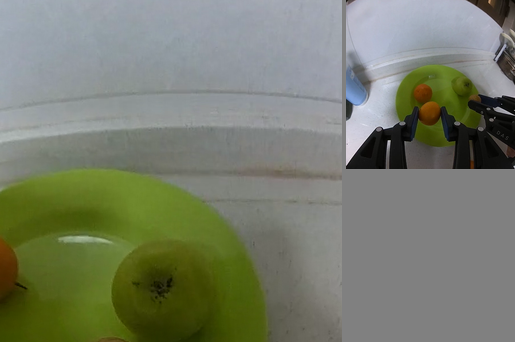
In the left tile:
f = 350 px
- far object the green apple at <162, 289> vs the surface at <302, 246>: surface at <302, 246>
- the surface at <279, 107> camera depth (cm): 25
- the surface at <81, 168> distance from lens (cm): 27
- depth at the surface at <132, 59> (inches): 9
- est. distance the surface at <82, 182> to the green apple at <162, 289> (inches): 5
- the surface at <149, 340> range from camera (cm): 15
